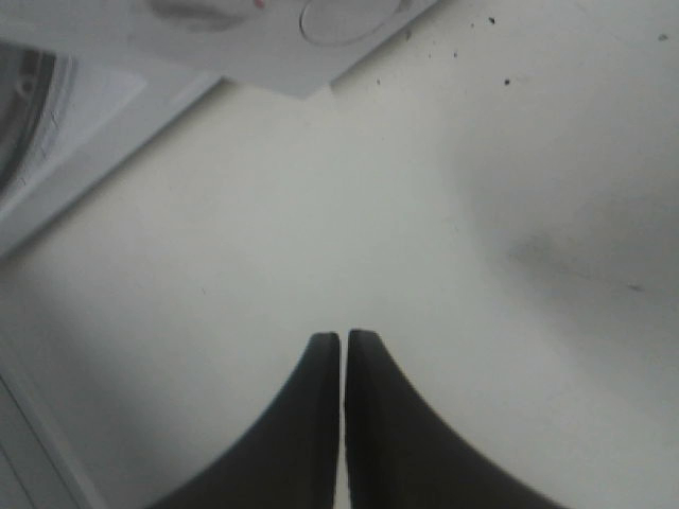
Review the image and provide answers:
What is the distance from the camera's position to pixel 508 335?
0.19 metres

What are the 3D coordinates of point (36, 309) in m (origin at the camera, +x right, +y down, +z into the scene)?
(-0.196, 0.049, 0.347)

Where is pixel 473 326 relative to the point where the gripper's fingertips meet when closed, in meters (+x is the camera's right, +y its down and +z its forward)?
(0.048, 0.002, 0.072)

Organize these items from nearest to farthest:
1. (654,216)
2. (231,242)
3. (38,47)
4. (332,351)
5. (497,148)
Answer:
(332,351) < (38,47) < (654,216) < (497,148) < (231,242)

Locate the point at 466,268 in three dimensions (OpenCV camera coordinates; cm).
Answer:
(4.6, 1.3, 19.4)

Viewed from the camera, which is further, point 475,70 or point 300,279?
point 300,279

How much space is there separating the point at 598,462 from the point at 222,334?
0.17m

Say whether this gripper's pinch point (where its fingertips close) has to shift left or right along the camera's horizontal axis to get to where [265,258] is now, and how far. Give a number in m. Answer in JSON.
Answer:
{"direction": "left", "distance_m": 0.034}

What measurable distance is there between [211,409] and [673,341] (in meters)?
0.20

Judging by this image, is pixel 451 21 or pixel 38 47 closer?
pixel 38 47

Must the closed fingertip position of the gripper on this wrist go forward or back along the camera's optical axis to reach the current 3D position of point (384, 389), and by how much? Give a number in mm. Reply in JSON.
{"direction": "back", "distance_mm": 31}

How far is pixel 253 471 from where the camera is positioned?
67mm

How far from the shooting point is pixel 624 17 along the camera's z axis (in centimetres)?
16.7

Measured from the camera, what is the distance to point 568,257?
176mm

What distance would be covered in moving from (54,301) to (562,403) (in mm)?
300

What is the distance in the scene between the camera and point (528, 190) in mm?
183

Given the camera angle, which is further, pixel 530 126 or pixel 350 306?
pixel 350 306

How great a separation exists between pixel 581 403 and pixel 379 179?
107 mm

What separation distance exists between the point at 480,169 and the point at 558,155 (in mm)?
26

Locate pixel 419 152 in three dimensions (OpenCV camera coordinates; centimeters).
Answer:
(3.1, -3.1, 20.4)

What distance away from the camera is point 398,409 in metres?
0.08

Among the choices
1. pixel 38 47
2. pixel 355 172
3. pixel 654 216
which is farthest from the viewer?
pixel 355 172

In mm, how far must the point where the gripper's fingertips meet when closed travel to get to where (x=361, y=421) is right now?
31

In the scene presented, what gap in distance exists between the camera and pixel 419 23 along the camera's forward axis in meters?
0.20

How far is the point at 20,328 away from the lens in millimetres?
356

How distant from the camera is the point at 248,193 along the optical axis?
24.9 centimetres

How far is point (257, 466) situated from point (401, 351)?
145 millimetres
